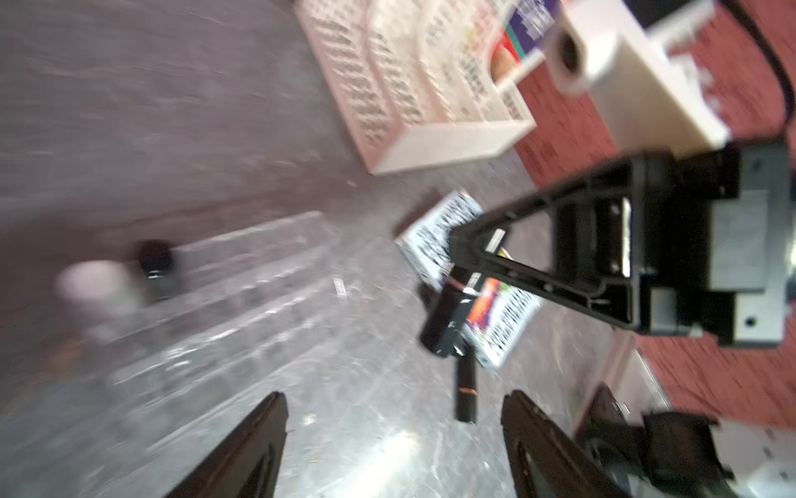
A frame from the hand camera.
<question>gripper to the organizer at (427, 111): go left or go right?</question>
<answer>Right, no doubt.</answer>
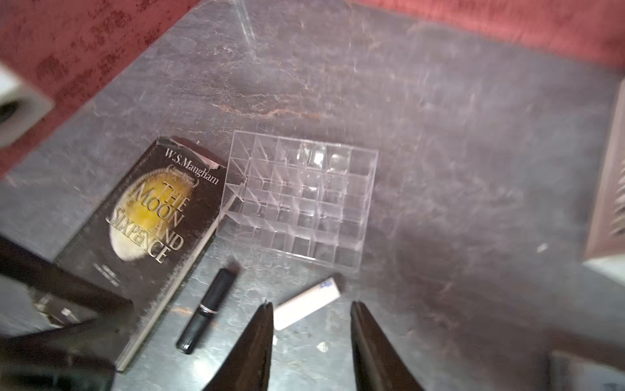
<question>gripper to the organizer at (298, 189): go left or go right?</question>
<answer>Left, no doubt.</answer>
